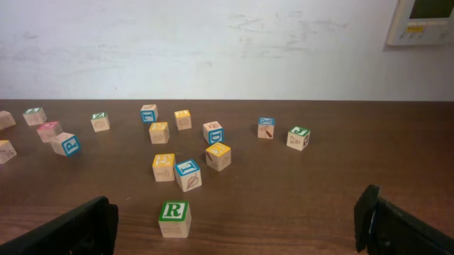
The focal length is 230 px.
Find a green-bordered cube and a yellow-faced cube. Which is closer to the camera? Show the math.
Green-bordered cube: at (174, 220), depth ~ 25.7 cm
Yellow-faced cube: at (218, 152), depth ~ 36.8 cm
Comparison: 25.7 < 36.8
Answer: green-bordered cube
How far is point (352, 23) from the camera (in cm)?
52.3
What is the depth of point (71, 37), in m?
0.575
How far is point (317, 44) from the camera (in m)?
0.552
